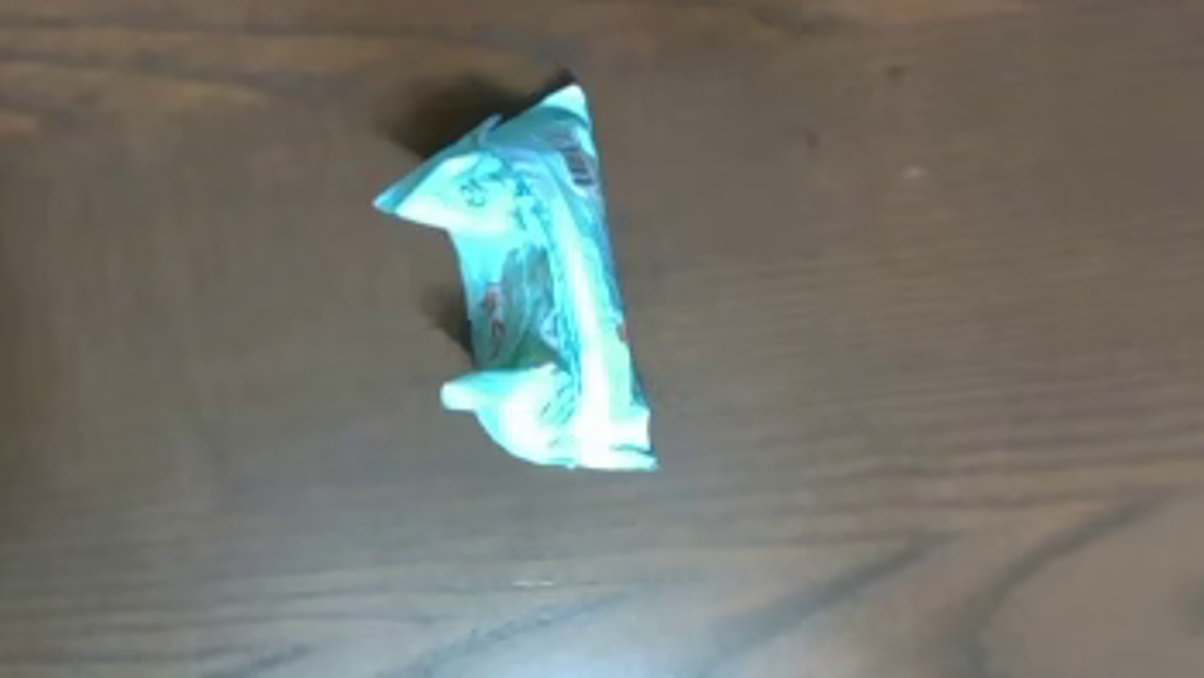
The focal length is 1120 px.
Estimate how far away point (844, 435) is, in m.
0.390
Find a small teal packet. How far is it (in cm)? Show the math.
Position in the image: (507, 187)
Opposite edges: (476, 129), (544, 463)
Apparent size = sqrt((544 - 476)**2 + (463 - 129)**2) = 341 px
Actual size ~ 11.3 cm
Depth = focal length * actual size / apparent size = 1120 * 11.3 / 341 = 37.1 cm
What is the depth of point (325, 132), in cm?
37.3
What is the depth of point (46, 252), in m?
0.365
